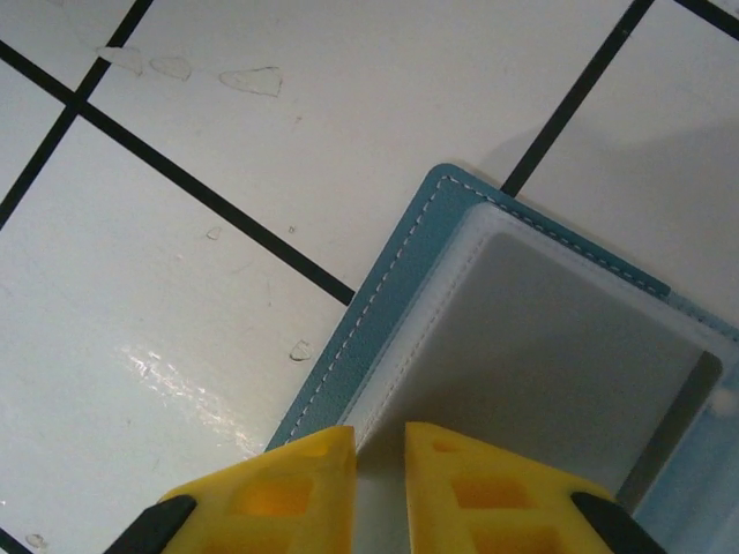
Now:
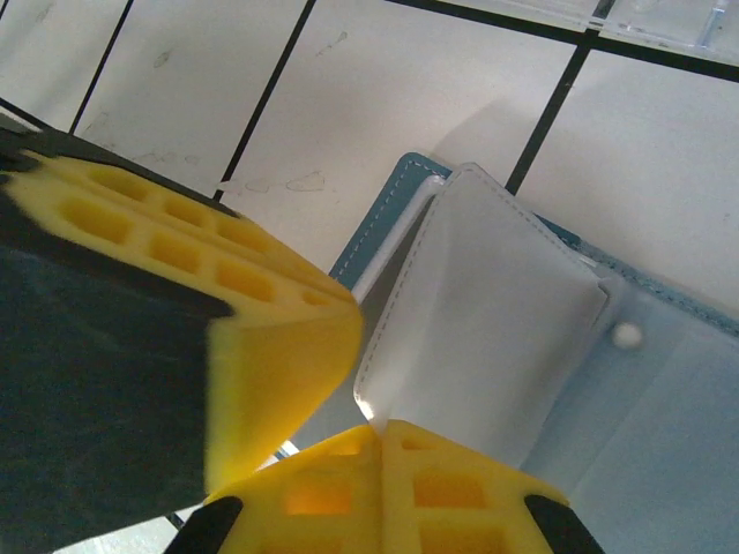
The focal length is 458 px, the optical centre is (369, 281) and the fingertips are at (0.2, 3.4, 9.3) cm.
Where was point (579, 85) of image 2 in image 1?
[640, 45]
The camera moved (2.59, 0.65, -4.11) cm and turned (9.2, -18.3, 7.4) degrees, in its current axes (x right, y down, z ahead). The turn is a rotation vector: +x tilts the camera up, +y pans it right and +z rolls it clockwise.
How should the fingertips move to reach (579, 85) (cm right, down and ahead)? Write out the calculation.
Same point in image 1: (640, 45)
Lens distortion: small
With the camera's turn undone = (640, 45) rotated by (-9.2, 18.3, -7.4) degrees = (815, 34)
Disparity in x = 815 − 579 = 236 px
Pixels from centre = 815 − 369 = 446 px
Depth = (focal length × move right − pixels from centre × move ahead) ÷ disparity = (458 × 2.59 − 446 × (-4.11)) ÷ 236 = (1186.22 − (-1833.06)) ÷ 236 = 3019.28 ÷ 236 = 12.8 cm
Right of the camera = (x − centre x) × depth ÷ focal length = (579 − 369) × 12.8 ÷ 458 = 5.9 cm
Down from the camera = (y − centre y) × depth ÷ focal length = (85 − 281) × 12.8 ÷ 458 = -5.5 cm
From the fingertips = (right, down, depth) − fingertips = (5.9, -5.5, 12.8) − (0.2, 3.4, 9.3) = (5.7, -8.9, 3.5) cm
Would closing now pinch that exact spot? no
